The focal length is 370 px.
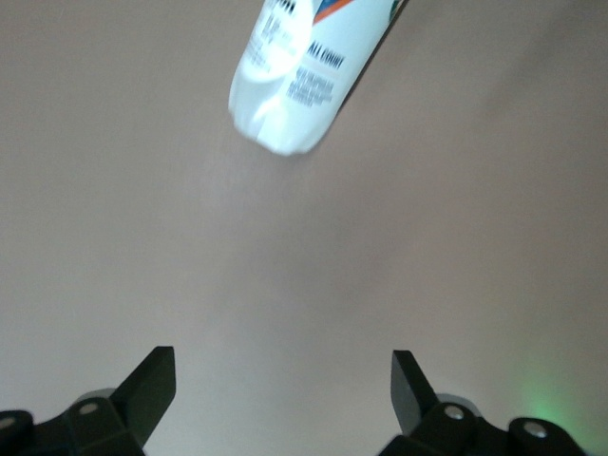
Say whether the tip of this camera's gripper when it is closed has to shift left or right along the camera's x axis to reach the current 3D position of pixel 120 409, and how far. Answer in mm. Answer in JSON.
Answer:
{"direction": "left", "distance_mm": 47}

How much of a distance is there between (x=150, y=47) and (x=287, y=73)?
148 mm

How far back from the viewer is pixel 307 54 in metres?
0.211

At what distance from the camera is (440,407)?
0.109m

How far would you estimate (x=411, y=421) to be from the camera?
4.79 inches

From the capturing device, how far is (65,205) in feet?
1.320

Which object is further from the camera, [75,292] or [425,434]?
[75,292]

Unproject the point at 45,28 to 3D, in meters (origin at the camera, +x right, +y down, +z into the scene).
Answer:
(-0.215, -0.167, 0.300)

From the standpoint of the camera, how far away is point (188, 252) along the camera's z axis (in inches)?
16.16

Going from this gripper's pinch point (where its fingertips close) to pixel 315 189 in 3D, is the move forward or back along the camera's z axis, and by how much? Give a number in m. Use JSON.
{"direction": "forward", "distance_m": 0.177}

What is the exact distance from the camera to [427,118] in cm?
29.0

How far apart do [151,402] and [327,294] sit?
0.962 feet

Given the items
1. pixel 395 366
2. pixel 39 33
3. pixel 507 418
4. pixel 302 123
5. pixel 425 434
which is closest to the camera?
pixel 425 434

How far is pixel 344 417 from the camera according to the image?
54.1 centimetres

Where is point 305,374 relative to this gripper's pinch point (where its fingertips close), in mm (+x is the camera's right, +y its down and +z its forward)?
(8, 132, 335)

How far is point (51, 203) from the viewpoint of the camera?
1.328ft

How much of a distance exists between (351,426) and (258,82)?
51.3cm

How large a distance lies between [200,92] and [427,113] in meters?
0.187

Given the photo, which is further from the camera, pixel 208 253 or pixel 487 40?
pixel 208 253

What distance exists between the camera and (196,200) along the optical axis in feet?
1.215

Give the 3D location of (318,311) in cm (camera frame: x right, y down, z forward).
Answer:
(1.4, 9.2, 42.8)

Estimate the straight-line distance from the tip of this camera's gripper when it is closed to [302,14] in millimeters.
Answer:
185

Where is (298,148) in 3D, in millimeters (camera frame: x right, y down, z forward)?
(-6, -59, 262)

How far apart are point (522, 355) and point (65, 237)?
547 mm

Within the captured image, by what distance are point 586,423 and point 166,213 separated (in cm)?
56.8

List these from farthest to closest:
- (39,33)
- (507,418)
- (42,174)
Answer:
1. (507,418)
2. (42,174)
3. (39,33)

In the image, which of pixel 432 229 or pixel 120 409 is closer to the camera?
pixel 120 409
